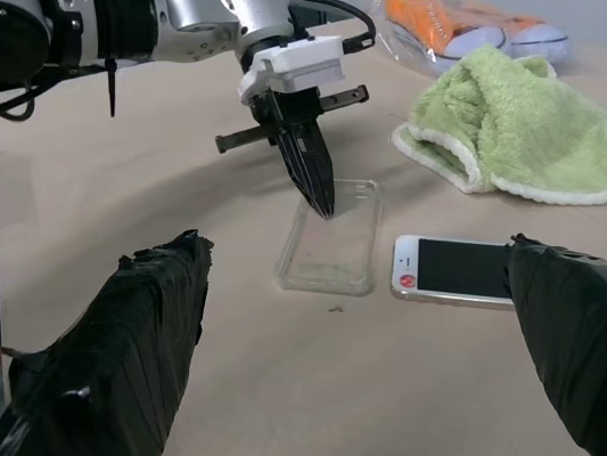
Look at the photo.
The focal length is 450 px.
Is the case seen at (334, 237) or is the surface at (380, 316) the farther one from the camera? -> The case seen at (334, 237)
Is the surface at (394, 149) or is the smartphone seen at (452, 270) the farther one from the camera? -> The surface at (394, 149)
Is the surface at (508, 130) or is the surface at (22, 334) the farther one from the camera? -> The surface at (508, 130)
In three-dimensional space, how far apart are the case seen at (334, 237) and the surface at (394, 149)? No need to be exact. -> 134 mm
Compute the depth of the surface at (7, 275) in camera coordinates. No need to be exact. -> 313 mm
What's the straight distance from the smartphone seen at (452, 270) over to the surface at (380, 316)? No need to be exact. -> 58 mm
